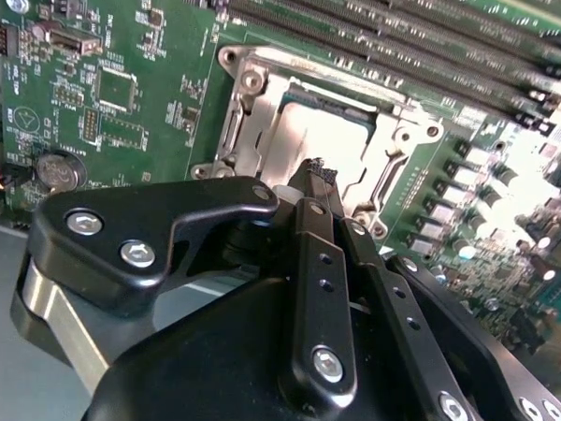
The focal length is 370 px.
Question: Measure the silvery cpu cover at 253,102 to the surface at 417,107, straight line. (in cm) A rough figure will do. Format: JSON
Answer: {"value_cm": 7}

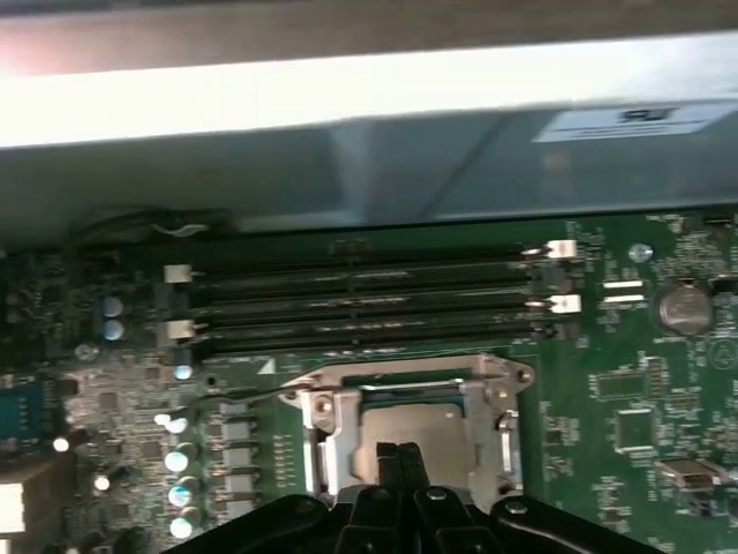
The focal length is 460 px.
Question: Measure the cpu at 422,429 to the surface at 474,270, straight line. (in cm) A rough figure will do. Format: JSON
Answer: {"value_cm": 7}

